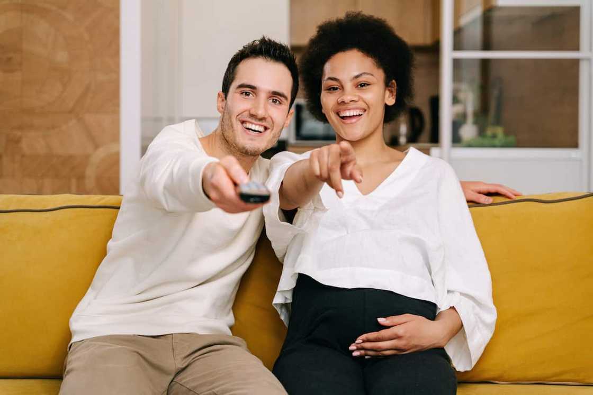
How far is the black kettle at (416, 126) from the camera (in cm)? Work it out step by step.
Edge pixels: (416, 106), (415, 142)
Actual size ≈ 29.9 cm
Size in the image = √((416 − 415)² + (142 − 106)²) = 36 px
Focal length ≈ 610 px
Depth = focal length × actual size / size in the image = 610 × 29.9 / 36 = 506.6 cm
